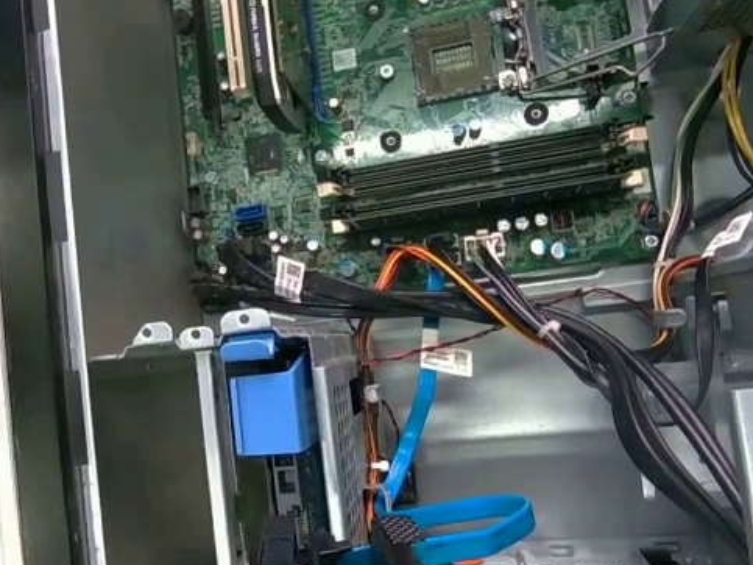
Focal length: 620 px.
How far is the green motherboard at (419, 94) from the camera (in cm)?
33.5
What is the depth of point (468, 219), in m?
0.319
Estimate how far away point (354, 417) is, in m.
0.261
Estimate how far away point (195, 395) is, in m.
0.347
